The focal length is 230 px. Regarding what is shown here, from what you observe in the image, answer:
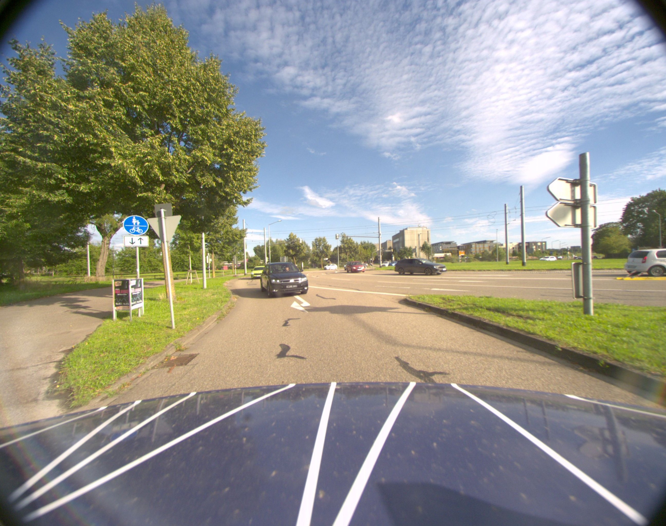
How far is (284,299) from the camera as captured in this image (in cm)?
1087

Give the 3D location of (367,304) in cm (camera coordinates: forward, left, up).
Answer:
(883, -127, -147)

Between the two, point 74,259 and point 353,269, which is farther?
point 353,269

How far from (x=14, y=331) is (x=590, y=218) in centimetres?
1484

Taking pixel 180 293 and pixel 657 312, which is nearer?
pixel 657 312

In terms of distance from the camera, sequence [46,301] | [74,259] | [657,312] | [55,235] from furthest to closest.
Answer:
[74,259] → [55,235] → [46,301] → [657,312]

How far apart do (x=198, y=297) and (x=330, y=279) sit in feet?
35.1

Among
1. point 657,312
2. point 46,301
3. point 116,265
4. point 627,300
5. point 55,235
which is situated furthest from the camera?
point 116,265

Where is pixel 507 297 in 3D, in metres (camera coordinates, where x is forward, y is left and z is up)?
(9.08, -6.71, -1.24)

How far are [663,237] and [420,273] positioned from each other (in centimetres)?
7989

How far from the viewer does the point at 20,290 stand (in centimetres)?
1679

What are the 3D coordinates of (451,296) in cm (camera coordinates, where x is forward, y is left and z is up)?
(970, -485, -129)

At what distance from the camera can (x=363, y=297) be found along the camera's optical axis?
408 inches

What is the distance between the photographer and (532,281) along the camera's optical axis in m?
12.9

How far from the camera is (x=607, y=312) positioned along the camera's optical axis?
5.69 meters

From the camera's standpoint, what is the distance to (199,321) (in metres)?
6.75

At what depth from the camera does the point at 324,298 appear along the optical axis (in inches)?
420

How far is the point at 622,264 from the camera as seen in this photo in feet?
43.0

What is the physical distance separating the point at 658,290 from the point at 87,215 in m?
20.9

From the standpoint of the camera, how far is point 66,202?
22.6ft

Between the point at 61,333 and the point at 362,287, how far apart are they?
39.1 feet

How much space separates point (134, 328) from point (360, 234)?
3624 cm

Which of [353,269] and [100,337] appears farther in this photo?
[353,269]
